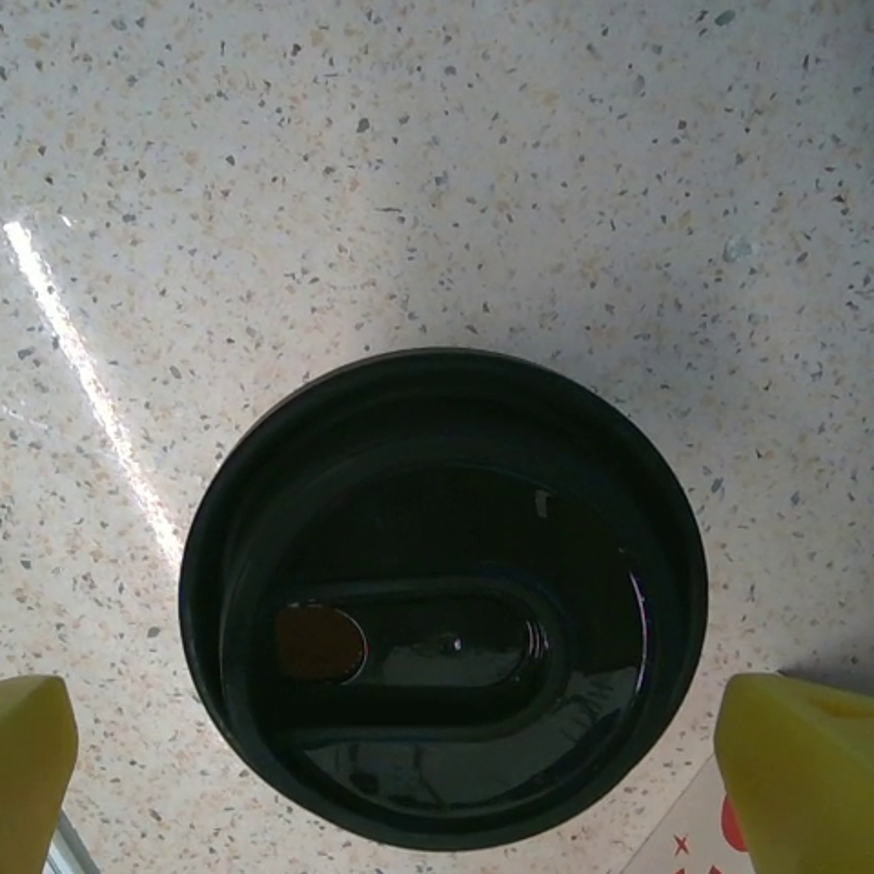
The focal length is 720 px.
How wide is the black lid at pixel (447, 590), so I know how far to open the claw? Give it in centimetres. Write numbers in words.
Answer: Eight centimetres.
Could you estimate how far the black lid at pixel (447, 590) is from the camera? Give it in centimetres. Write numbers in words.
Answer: Eleven centimetres.
